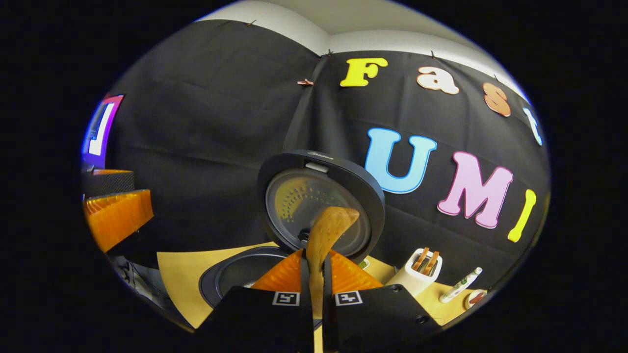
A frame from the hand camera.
Question: Give the depth of the surface at (x=437, y=114) relative to the camera. In cm, please.
Answer: 51.7 centimetres.

Question: Give the depth of the surface at (x=393, y=124) relative to the camera. In cm, please.
Answer: 64.7 centimetres.

Question: Give the depth of the surface at (x=406, y=159) relative to the camera. In cm, please.
Answer: 62.0 centimetres.

